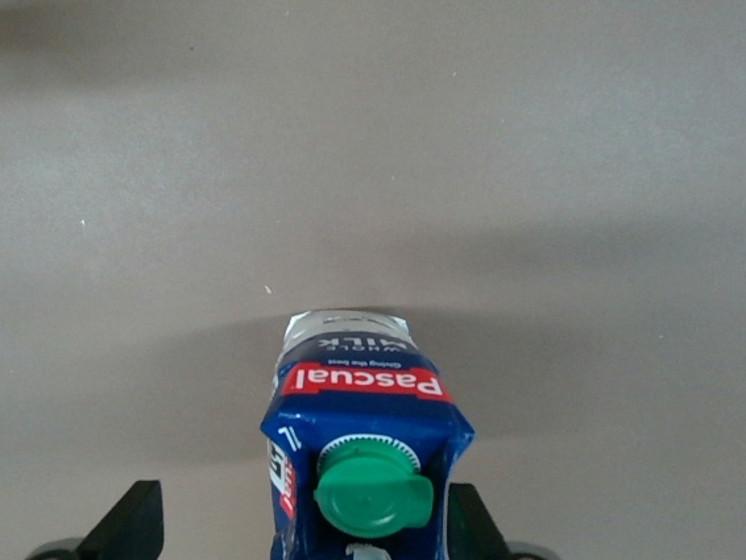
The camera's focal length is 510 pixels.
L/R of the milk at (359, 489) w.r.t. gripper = right
